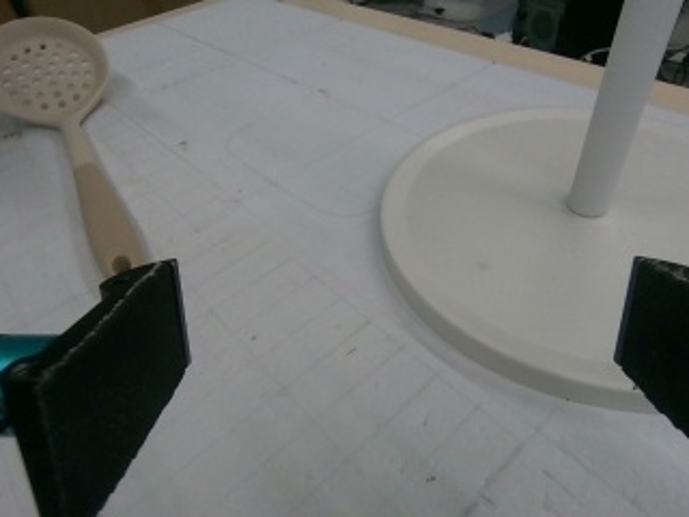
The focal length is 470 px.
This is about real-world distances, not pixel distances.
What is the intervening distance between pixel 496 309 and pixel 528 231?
53mm

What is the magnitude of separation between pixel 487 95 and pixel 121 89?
0.322m

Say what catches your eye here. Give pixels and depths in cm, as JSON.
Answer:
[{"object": "spoon", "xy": [57, 76], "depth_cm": 38.7}]

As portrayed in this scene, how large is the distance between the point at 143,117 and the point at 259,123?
0.105 m

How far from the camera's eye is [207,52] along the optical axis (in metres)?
0.474

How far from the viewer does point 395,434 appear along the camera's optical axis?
0.168 meters

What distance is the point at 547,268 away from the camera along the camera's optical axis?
20.3 centimetres

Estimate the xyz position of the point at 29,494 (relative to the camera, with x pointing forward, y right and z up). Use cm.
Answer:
(16.6, -11.2, -8.4)

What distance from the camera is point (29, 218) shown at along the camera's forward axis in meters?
0.291

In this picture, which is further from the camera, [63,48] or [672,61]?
[672,61]

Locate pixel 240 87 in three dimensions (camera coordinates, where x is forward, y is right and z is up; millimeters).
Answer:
(405, -90, 148)

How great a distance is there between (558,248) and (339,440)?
0.423ft

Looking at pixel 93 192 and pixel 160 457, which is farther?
pixel 93 192

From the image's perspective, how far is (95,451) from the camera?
66 millimetres

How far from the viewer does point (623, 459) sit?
0.153 meters

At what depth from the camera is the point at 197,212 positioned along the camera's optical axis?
278 mm

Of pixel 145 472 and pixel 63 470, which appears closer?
pixel 63 470

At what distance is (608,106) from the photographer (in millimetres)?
192
